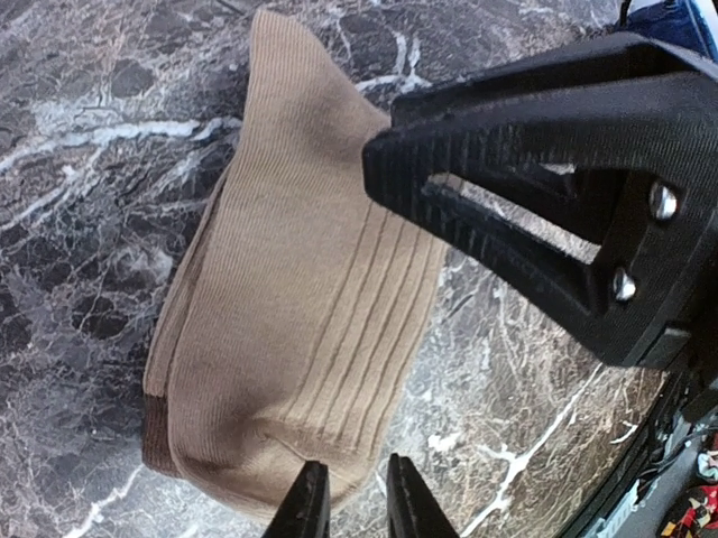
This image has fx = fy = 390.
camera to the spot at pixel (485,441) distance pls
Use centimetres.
18.1cm
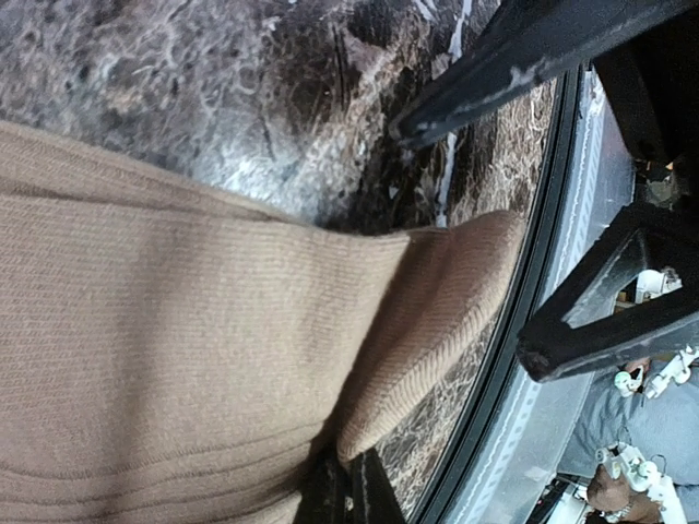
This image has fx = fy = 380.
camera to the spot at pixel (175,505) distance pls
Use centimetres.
6.1cm
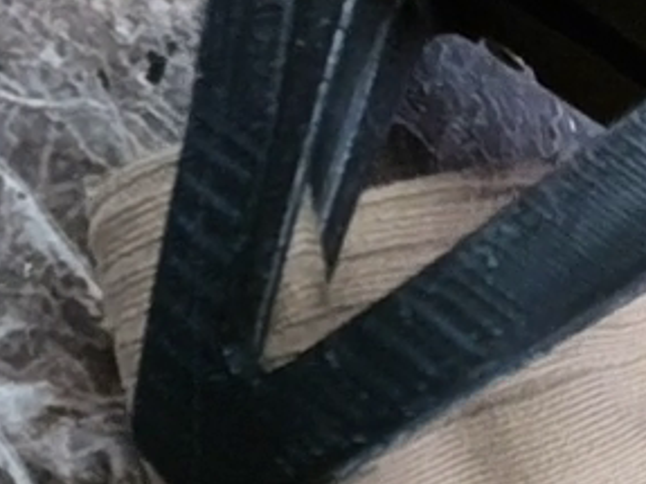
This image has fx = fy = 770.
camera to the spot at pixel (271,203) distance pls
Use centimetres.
6.5cm
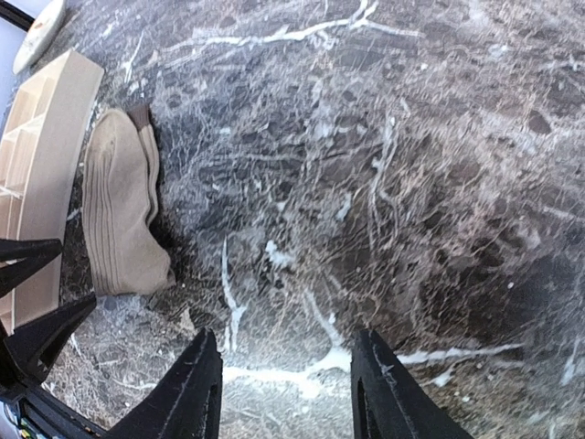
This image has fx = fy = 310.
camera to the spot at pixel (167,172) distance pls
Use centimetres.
22.4cm
